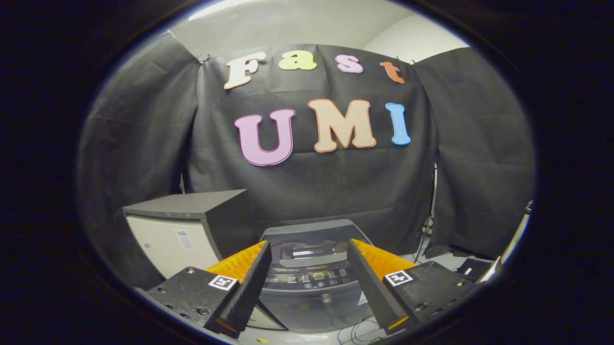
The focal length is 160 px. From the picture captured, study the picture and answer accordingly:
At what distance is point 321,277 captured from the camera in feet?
1.02

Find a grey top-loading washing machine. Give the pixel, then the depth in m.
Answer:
[311, 287], 0.279 m

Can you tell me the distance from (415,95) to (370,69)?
0.39 meters

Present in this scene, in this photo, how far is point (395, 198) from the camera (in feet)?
2.59

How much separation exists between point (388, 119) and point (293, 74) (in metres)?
0.61

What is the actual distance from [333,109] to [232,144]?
1.778ft

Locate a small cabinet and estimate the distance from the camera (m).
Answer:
[187, 230], 0.227 m

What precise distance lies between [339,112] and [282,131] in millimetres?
309

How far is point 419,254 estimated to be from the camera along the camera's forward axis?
0.92 meters

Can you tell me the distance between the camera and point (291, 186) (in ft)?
2.45

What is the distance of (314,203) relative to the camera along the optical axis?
2.516ft

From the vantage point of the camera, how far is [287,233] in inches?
21.25

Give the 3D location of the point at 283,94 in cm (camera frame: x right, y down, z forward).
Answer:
(-13.5, -49.8, 68.7)

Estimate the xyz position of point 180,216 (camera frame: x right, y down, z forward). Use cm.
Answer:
(-25.3, 8.4, 21.9)

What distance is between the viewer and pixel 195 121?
0.62 m

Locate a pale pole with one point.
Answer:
[515,239]

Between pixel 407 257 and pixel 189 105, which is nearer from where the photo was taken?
pixel 189 105

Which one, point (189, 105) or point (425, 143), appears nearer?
point (189, 105)

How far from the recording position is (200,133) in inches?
24.99

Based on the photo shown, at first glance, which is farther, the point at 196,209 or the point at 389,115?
the point at 389,115
